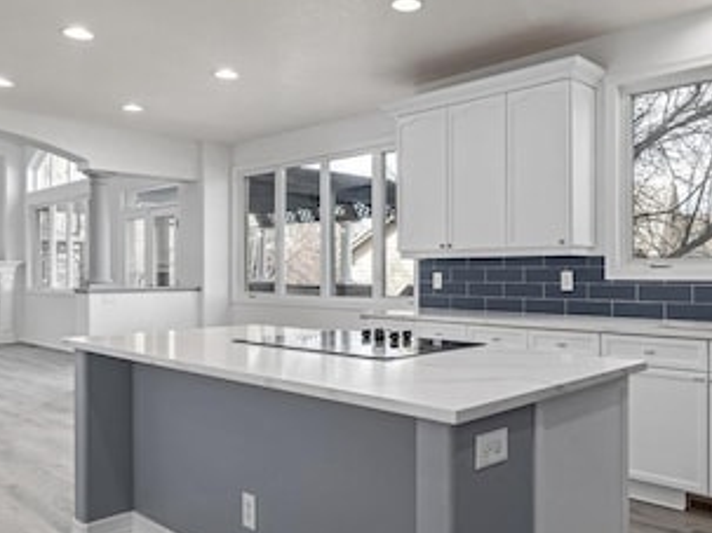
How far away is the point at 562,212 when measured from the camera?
3.84m

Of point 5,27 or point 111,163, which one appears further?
point 111,163

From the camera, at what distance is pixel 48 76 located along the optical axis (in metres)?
5.21

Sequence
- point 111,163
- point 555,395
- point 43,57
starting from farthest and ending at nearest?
point 111,163, point 43,57, point 555,395

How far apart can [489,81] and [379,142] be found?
207cm

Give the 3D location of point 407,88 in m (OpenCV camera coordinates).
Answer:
(0.42, -1.37, 5.32)

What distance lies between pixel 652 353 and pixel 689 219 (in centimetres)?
93

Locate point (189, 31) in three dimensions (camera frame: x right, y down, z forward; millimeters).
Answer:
(-962, -1378, 4186)

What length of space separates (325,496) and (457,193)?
2700 mm

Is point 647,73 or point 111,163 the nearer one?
point 647,73

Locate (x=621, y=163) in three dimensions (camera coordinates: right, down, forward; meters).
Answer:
(1.57, -0.61, 3.91)

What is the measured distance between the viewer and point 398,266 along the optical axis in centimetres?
602

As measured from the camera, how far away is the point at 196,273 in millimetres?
7969

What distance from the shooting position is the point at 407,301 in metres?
5.91

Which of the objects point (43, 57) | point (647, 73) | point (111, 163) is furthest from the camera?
point (111, 163)

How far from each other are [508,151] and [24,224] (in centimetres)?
900

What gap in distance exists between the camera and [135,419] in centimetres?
300

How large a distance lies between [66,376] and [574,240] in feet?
18.2

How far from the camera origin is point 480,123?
4.22 m

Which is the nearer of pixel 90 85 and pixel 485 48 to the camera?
pixel 485 48

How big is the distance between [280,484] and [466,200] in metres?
2.57

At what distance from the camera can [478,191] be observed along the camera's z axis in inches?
167

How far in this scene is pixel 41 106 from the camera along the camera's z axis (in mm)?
6208
